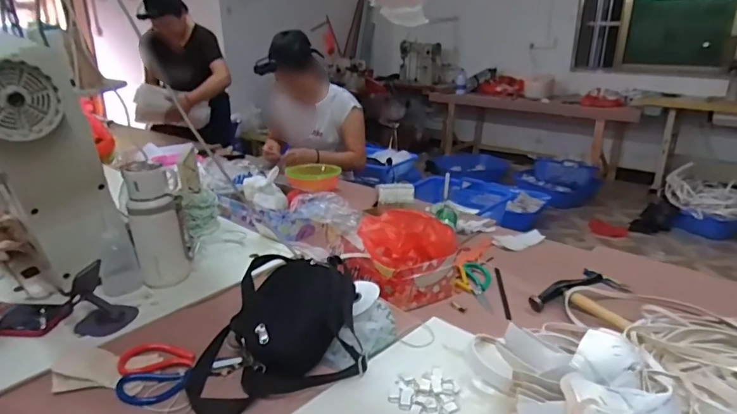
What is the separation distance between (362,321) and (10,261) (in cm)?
73.4

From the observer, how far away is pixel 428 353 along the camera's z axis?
68.4 centimetres

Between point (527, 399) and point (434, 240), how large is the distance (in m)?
0.443

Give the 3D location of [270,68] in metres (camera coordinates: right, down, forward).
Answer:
(-0.341, -0.482, 1.614)

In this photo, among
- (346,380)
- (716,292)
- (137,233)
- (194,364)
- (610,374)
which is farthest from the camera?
(716,292)

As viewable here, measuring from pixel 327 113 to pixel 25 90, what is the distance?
1256 millimetres

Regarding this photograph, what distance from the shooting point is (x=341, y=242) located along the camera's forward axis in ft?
3.490

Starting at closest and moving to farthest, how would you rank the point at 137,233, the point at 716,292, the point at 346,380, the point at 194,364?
the point at 346,380, the point at 194,364, the point at 137,233, the point at 716,292

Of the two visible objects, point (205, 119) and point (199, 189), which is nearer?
point (199, 189)

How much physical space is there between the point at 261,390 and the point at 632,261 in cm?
91.8

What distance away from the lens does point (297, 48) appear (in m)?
1.732

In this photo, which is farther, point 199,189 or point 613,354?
point 199,189

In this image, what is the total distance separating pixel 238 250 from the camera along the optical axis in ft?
3.222

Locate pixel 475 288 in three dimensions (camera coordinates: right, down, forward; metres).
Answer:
(0.233, 0.177, 1.011)

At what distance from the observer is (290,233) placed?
1.215 meters

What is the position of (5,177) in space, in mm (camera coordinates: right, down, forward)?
(-550, -45, 705)

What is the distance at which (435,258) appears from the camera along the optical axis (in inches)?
37.69

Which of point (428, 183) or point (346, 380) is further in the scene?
point (428, 183)

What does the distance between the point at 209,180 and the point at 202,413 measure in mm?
946

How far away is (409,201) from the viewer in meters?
1.399

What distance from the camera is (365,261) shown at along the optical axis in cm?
99.0

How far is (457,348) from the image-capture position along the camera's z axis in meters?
0.705

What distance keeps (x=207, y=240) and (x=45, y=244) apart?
293 millimetres
